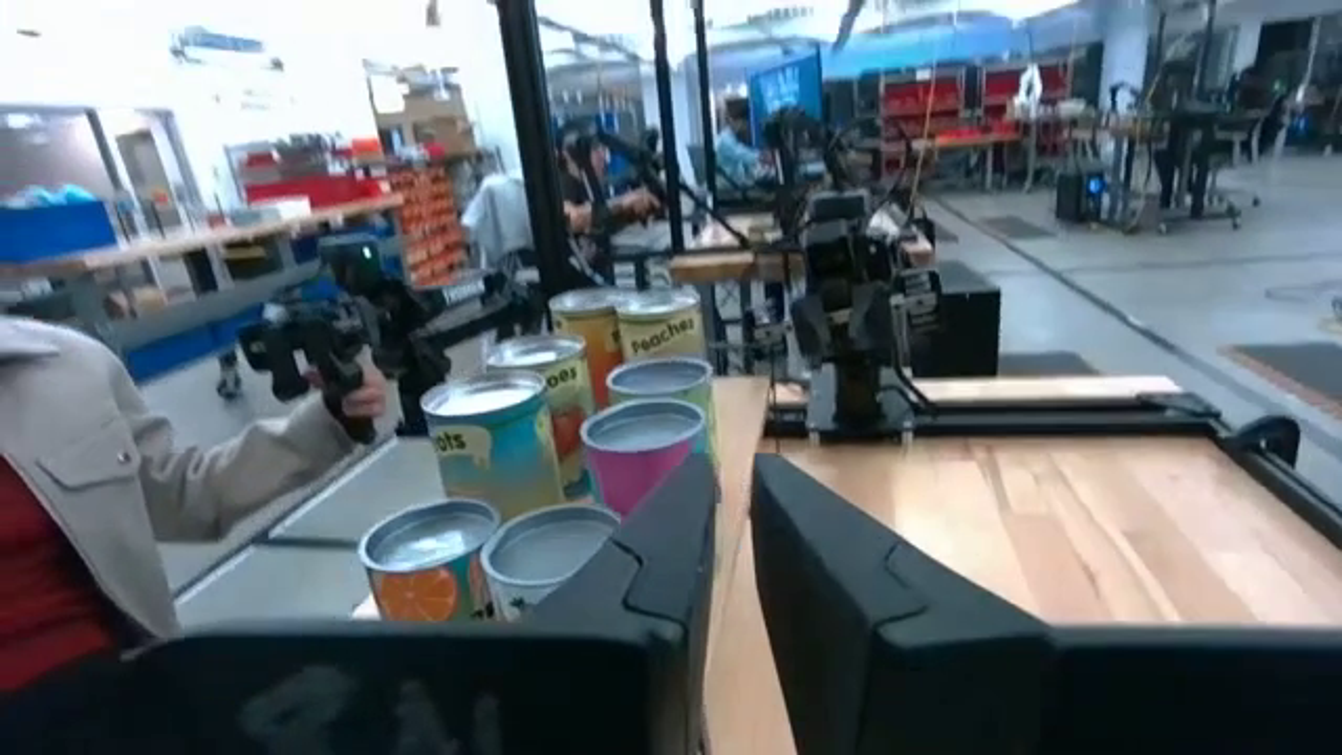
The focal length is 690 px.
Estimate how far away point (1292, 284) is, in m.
3.26
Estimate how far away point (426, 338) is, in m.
0.92
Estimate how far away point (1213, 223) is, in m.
4.43
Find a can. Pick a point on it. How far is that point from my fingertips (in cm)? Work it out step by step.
Where the fingertips would meet: at (736, 495), depth ≈ 10.9 cm
Can: at (422, 546), depth ≈ 31.7 cm
Ahead = object depth − fingertip depth = 31.7 − 10.9 = 20.8 cm
Right of the fingertips ≈ -12.5 cm
Down from the fingertips ≈ 5.9 cm
Total distance = √(ahead² + right² + down²) = √(20.8² + (-12.5)² + 5.9²) = 25.0 cm
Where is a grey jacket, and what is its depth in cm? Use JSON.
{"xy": [128, 489], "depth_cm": 71.6}
